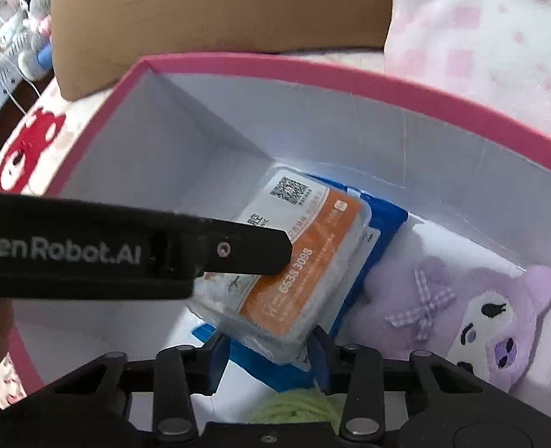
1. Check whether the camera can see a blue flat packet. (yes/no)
Yes
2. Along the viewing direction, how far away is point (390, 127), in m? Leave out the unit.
0.13
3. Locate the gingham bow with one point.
(424, 304)
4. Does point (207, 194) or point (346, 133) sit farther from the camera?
point (207, 194)
